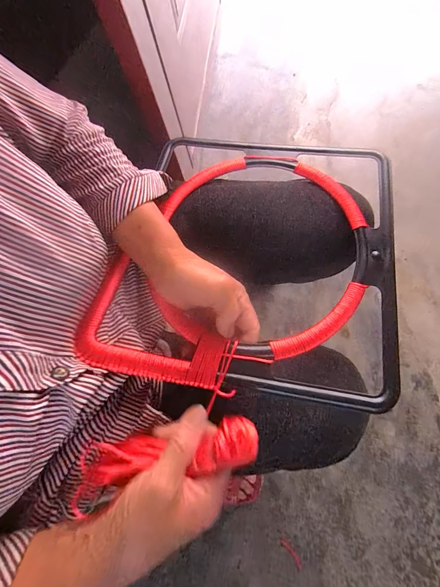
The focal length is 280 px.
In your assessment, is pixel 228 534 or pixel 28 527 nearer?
pixel 28 527

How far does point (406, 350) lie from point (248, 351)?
23.82 inches

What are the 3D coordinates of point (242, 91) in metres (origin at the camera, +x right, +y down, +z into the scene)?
(0.093, -0.840, 1.009)

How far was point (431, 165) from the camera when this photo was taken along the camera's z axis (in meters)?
0.81

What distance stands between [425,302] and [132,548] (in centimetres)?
78.9

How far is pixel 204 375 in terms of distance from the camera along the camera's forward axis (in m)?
0.30

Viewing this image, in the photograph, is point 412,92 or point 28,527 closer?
point 28,527

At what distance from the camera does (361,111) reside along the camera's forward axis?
3.045 ft

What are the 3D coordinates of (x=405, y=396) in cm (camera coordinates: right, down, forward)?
(45.2, 23.5, 68.2)

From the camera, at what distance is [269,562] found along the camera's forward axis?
66.0 centimetres

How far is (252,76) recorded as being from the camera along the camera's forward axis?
1.02 m

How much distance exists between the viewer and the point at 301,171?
1.165 ft

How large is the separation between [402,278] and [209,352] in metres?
0.67

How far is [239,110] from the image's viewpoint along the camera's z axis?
0.98 m

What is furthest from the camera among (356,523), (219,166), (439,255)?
(439,255)

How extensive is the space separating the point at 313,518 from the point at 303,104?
4.101 feet

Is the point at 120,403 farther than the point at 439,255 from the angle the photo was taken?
No

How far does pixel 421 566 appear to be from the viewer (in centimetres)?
62.4

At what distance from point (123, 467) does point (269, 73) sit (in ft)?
4.38

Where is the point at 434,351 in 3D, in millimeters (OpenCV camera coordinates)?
(547, 137, 689)

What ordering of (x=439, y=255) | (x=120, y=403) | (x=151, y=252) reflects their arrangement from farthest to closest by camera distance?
(x=439, y=255)
(x=120, y=403)
(x=151, y=252)

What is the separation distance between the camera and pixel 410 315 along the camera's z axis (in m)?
0.71

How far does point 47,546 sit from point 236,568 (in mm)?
544
